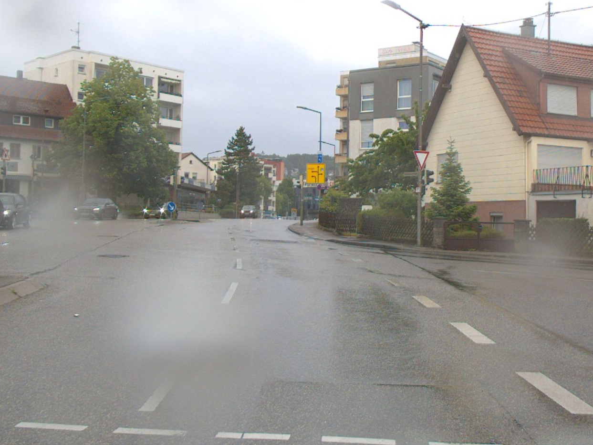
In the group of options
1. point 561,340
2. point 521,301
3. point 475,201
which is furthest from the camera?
point 475,201

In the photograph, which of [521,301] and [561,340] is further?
[521,301]

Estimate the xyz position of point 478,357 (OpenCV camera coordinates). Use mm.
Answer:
(1901, 1345, 7959)

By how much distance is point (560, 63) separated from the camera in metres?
32.9

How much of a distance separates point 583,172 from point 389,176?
11700 mm

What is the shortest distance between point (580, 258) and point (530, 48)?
1397cm

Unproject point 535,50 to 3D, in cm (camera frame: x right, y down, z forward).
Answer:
(1076, -738, 3389)

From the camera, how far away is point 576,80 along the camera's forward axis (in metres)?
31.6

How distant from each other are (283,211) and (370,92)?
11.7m

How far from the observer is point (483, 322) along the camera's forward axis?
10315mm

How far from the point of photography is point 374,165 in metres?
39.7

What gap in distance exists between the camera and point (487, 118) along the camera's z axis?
32238 millimetres

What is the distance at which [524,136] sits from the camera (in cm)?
3016

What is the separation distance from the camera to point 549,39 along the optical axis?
34493mm

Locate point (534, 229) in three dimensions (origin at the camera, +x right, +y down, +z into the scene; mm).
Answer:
(8188, 246, 25998)

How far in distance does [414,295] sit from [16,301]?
6269 mm

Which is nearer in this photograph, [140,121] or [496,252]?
[496,252]

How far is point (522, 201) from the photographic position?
1188 inches

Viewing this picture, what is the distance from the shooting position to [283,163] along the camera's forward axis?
198 ft

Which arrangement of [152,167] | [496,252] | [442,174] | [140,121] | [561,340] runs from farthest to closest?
[152,167] > [140,121] > [442,174] > [496,252] > [561,340]

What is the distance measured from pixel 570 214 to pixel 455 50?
9454 mm

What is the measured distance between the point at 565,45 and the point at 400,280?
23.8 metres

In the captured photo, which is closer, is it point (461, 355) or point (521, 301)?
point (461, 355)
